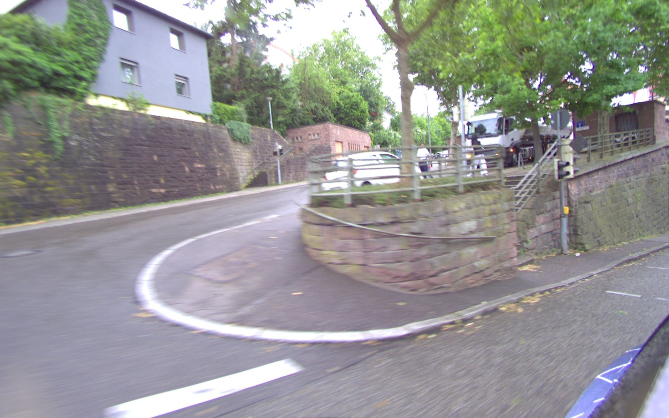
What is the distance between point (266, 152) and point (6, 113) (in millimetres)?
18971

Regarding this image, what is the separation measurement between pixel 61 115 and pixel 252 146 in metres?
15.0

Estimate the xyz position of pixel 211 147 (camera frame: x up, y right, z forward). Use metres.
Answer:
(3.76, -8.05, 23.51)

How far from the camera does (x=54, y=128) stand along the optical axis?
1524cm

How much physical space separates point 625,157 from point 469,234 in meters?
13.1

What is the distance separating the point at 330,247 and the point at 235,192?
17.6m

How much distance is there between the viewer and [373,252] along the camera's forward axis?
5.66 meters

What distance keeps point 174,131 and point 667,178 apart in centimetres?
2846

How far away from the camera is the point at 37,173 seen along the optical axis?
1437 centimetres

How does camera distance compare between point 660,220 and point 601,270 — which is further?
point 660,220

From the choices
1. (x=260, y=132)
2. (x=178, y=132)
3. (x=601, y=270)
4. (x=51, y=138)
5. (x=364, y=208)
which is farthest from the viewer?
(x=260, y=132)

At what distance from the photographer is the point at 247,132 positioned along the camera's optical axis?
2883cm

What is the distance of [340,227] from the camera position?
583 centimetres

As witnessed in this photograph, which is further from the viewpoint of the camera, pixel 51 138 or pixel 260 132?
pixel 260 132

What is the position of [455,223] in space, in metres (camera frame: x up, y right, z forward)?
(-0.32, 2.21, 6.09)

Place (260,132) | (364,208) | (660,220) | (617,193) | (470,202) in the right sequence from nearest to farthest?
(364,208), (470,202), (617,193), (660,220), (260,132)

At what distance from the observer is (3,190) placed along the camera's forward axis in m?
13.3

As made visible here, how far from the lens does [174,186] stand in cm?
2014

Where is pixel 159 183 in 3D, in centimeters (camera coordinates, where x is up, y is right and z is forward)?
(118, -954, 1934)

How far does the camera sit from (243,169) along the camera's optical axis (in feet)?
93.2

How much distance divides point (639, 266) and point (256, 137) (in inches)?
1055

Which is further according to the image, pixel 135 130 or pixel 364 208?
pixel 135 130

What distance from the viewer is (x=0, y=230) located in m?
11.6
